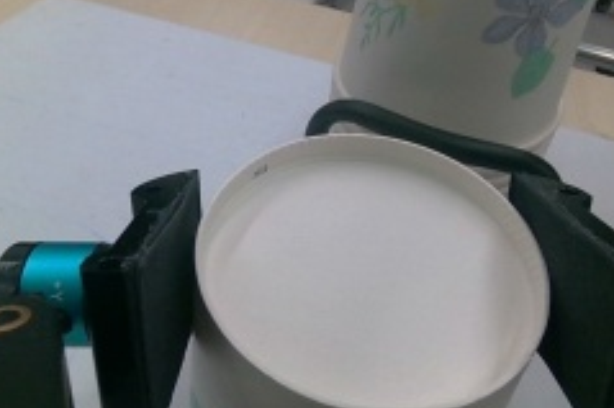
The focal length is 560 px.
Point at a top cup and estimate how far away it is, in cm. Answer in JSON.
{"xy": [363, 286], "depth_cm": 8.6}
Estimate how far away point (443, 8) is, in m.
0.128
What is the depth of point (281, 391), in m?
0.072
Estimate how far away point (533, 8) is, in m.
0.126
